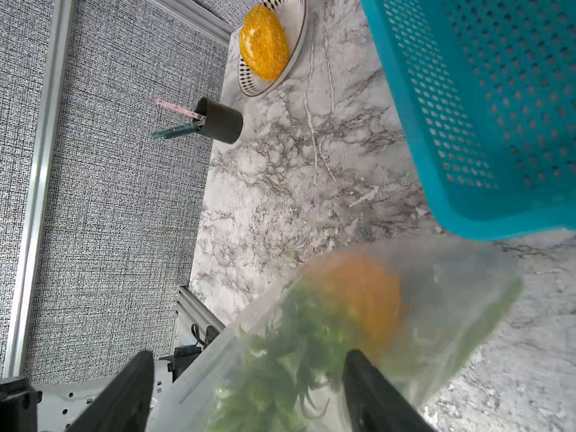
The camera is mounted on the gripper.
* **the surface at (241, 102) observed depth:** 66.8 centimetres
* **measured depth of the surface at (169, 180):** 75.2 centimetres
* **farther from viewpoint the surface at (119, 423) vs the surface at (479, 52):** the surface at (479, 52)
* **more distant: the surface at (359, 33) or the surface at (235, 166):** the surface at (235, 166)
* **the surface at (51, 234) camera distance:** 56.4 centimetres
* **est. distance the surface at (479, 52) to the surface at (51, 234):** 83.7 centimetres
